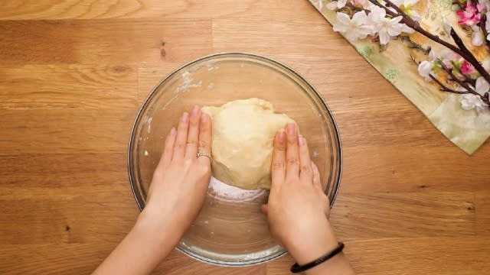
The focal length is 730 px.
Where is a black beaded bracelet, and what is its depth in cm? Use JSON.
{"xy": [318, 260], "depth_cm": 88.1}
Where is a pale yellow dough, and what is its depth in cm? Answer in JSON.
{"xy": [244, 141], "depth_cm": 85.9}
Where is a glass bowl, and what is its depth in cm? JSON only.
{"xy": [224, 202], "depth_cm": 92.5}
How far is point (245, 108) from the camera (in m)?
0.873
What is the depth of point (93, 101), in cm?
93.2
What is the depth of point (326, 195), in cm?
92.8
